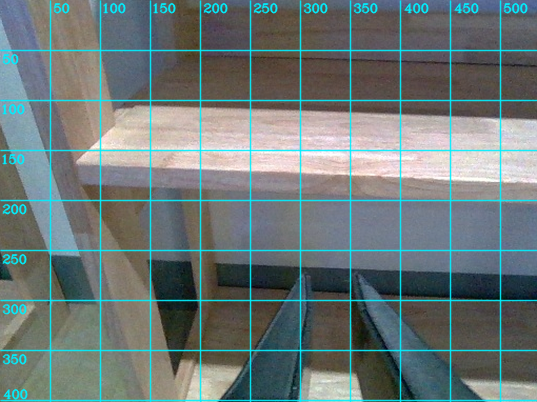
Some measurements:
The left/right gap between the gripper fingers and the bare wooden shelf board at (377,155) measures 5.0 centimeters right.
